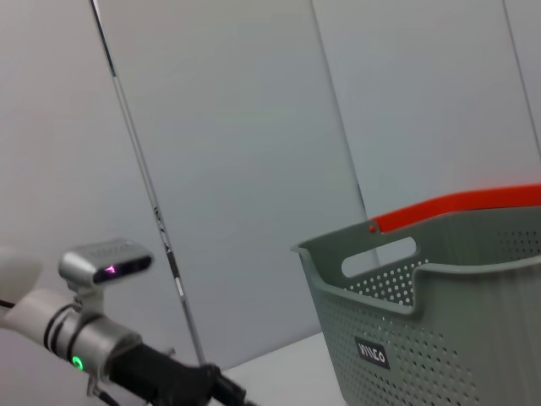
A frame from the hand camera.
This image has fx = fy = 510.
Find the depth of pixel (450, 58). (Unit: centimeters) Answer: approximately 66.7 centimeters
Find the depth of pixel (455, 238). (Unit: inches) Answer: approximately 26.8 inches
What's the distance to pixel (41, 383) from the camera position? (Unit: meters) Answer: approximately 0.813 meters
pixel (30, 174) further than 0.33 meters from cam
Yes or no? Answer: yes
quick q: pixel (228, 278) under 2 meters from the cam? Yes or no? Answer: yes
